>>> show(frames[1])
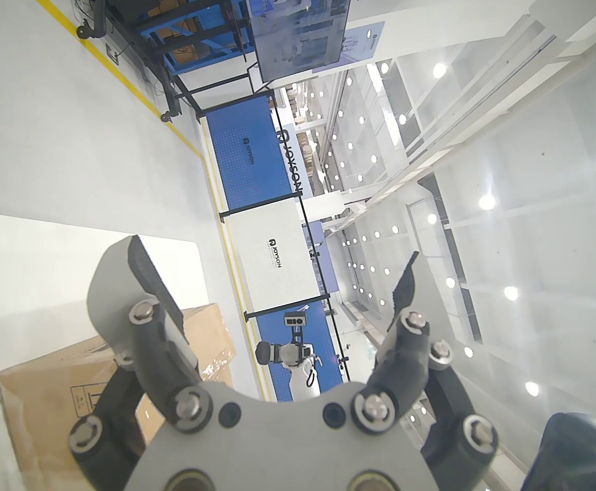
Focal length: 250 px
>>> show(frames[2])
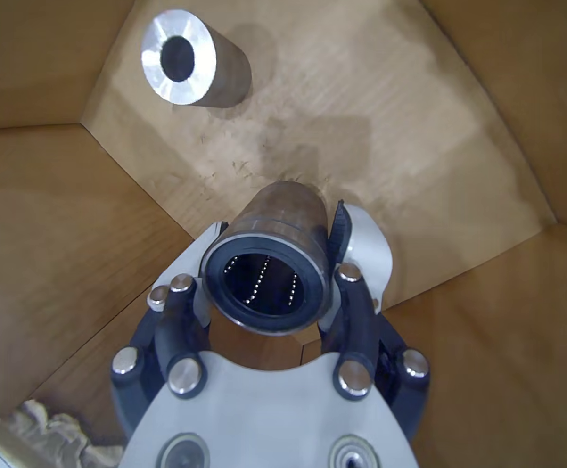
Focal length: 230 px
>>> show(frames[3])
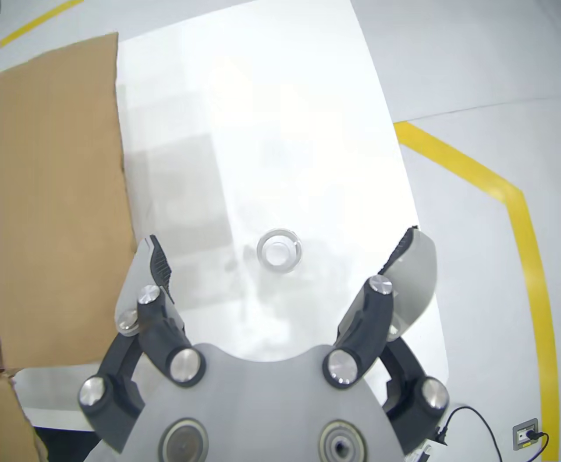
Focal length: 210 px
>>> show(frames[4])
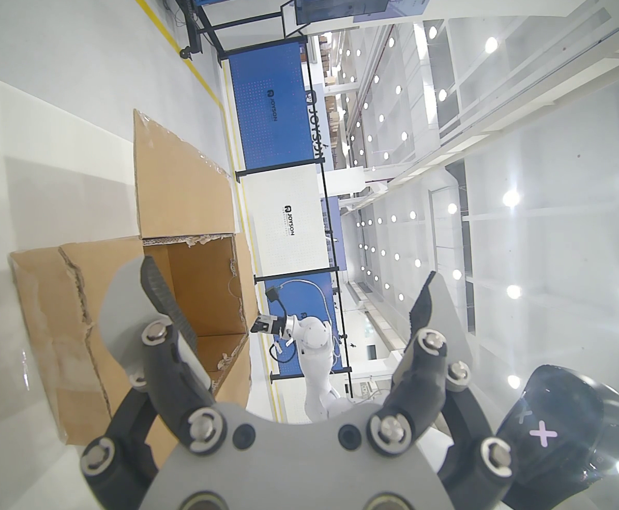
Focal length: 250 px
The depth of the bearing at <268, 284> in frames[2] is 0.11m.
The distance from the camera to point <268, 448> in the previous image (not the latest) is 0.04m.
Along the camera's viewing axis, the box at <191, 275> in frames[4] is 0.53m out.
